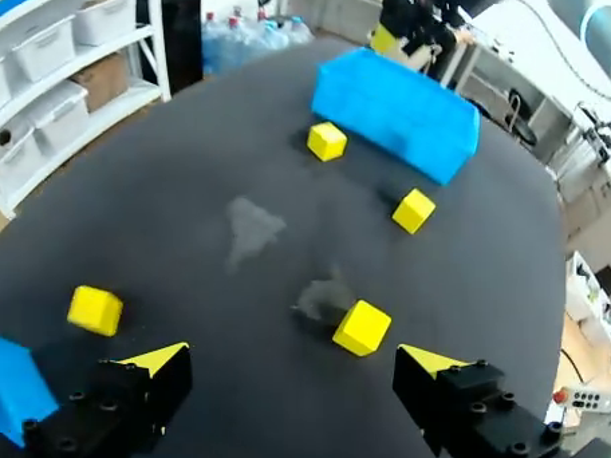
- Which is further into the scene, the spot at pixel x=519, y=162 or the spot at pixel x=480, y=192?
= spot at pixel x=519, y=162
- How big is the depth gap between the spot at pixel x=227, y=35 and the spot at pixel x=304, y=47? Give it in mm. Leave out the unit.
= 816
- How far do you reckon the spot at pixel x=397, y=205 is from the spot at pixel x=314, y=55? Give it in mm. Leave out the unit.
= 414
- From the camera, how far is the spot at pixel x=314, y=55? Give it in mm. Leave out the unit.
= 526
